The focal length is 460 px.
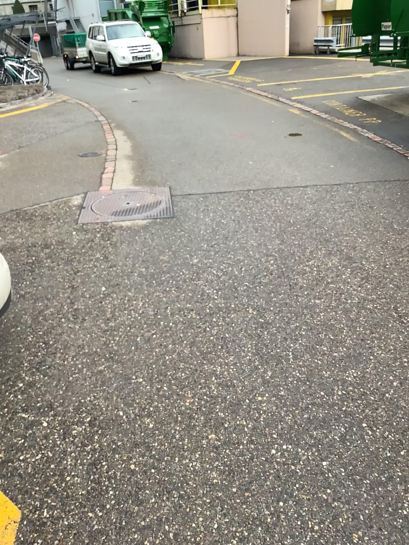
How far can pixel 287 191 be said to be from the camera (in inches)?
174

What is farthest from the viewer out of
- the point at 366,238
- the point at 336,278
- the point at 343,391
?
the point at 366,238

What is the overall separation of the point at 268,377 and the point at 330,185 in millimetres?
2849

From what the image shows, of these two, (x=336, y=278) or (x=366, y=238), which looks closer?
(x=336, y=278)

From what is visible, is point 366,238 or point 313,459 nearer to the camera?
point 313,459

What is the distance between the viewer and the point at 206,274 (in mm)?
3062

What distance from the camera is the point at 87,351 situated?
238 cm

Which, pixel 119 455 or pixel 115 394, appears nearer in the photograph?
pixel 119 455

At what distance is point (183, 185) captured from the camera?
4.66m

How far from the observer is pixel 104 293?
288 centimetres

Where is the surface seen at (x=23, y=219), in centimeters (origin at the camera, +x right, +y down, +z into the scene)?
(-159, -42, 402)

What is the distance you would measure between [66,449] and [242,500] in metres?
0.73

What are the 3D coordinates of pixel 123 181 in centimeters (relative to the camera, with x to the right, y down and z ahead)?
(-85, -91, 482)

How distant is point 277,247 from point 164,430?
1851 mm

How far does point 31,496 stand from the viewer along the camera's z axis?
166 centimetres

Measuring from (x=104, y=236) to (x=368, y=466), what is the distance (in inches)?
102

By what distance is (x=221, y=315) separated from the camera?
264cm

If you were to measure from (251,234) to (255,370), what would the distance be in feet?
5.19

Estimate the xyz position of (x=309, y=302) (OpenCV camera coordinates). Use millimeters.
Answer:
(629, 214, 2727)

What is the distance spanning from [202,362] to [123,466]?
68 cm

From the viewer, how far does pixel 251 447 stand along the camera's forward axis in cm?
181

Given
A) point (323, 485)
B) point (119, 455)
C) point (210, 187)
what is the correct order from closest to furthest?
point (323, 485) < point (119, 455) < point (210, 187)

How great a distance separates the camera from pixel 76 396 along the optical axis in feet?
6.87
